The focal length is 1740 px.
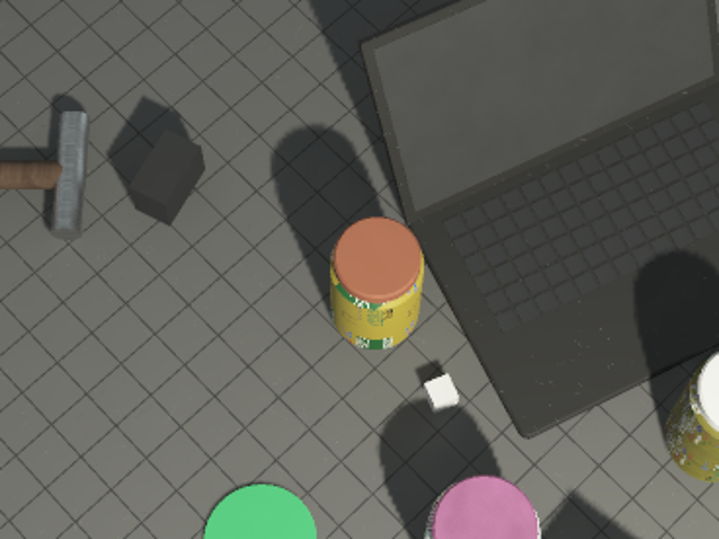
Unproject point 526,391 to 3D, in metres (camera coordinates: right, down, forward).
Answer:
(0.138, 0.101, 1.448)

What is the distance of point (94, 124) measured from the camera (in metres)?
1.542

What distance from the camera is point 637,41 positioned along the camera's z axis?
1482 mm

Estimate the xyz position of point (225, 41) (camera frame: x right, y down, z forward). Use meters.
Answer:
(-0.121, -0.206, 1.571)

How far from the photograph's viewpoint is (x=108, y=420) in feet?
4.756

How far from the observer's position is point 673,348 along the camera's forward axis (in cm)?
146.1

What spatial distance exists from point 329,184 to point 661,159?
29.2 centimetres

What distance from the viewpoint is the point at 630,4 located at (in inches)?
57.25

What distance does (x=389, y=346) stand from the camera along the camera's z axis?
146.5cm

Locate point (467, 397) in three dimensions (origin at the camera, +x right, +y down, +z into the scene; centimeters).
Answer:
(9.0, 10.6, 145.8)

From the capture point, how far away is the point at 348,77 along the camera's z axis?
156.0 cm

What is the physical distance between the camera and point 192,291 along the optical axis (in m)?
1.489

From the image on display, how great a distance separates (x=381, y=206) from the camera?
4.977 feet
